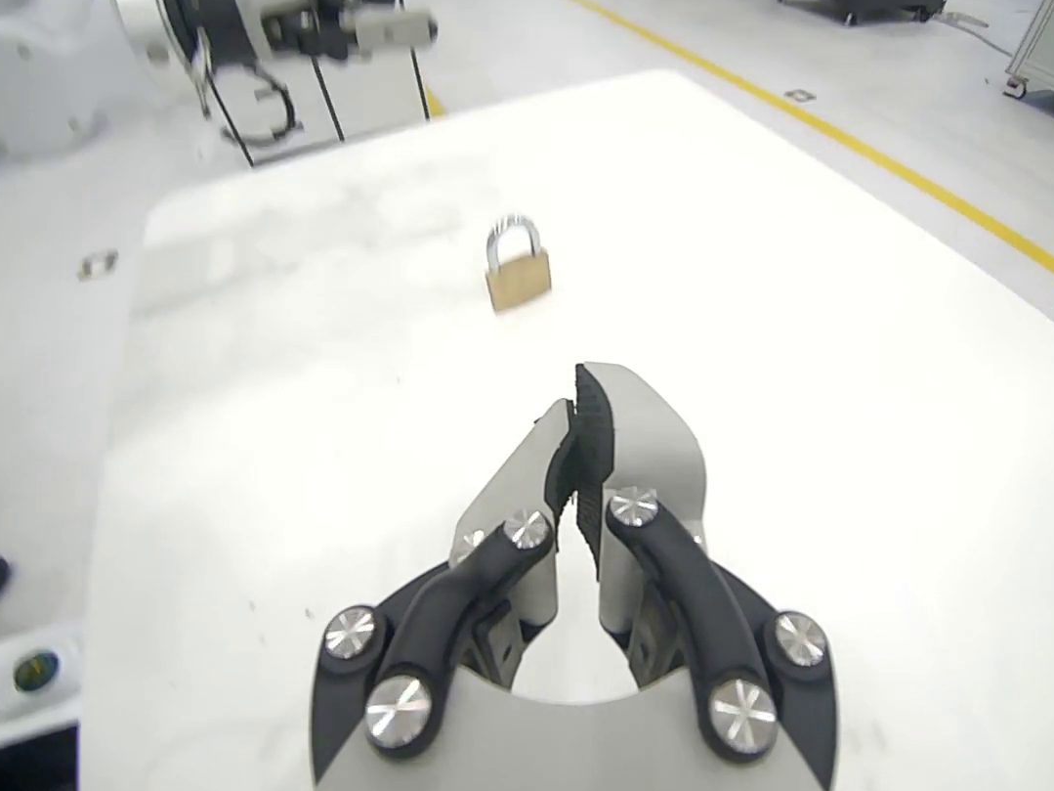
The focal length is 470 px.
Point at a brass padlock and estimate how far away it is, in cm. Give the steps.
Location: (518, 280)
Edges: (488, 267), (546, 253)
Span in pixels = sqrt((546 - 488)^2 + (267 - 253)^2) = 60 px
Actual span ≈ 4.1 cm
Depth = focal length * actual span / span in pixels = 470 * 4.1 / 60 = 32.1 cm
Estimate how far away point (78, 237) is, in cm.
174.8
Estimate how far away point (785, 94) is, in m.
2.12
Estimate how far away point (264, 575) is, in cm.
22.3
